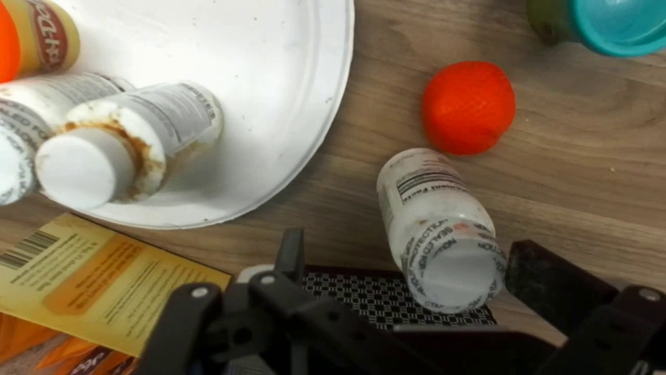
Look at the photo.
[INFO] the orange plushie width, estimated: 0.043 m
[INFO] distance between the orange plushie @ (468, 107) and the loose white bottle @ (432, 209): 0.051 m
